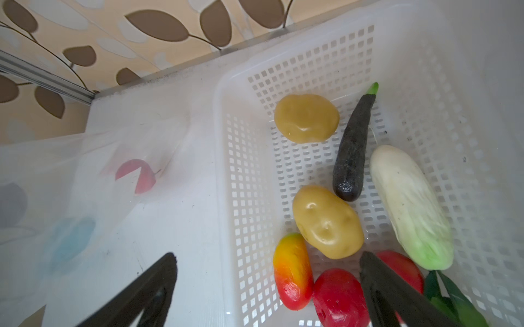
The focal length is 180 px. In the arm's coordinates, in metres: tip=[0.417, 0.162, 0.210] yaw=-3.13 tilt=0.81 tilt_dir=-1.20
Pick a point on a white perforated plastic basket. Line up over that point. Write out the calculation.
White perforated plastic basket: pixel (226, 158)
Spot straight below the gripper: (307, 235)
Error right in the image ≈ -0.088 m
Error up in the image ≈ 0.087 m
Image right, in the arm's axes = (cos(yaw), sin(yaw)) = (cos(-3.13), sin(-3.13)) = (-1.000, -0.012)
Image up, in the arm's axes = (-sin(yaw), cos(yaw)) = (0.012, -1.000)
Move = error right × image right + error up × image up = -0.088 × (-1.000, -0.012) + 0.087 × (0.012, -1.000) = (0.089, -0.086) m
New position = tip + move = (0.417, 0.162) + (0.089, -0.086) = (0.506, 0.076) m
Distance to move = √(0.089² + (-0.086)²) = 0.124 m
Lined up before the move (within 0.02 m)? 0.124 ≥ 0.02, so no
